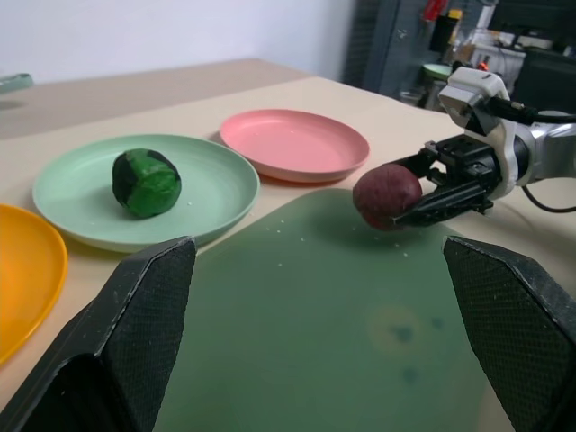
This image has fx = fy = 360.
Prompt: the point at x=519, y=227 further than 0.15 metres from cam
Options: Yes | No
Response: Yes

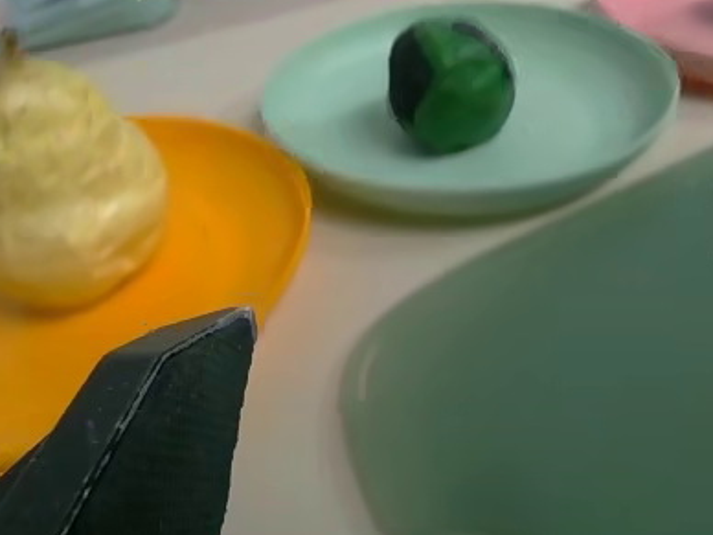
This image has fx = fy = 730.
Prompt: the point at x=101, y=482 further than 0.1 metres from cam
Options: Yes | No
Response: No

